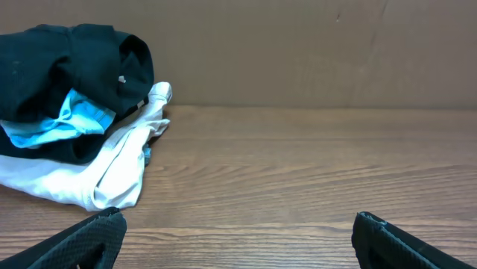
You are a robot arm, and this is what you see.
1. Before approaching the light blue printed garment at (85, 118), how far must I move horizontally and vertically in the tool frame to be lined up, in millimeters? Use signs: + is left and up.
(200, -46)
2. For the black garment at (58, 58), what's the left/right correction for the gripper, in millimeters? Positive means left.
213
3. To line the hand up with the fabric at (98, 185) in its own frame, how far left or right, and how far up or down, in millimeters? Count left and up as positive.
(179, -121)
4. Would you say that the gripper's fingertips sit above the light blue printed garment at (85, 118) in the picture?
no
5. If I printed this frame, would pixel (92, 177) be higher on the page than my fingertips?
yes
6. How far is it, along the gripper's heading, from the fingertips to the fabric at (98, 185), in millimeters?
177
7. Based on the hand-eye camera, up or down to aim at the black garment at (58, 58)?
up
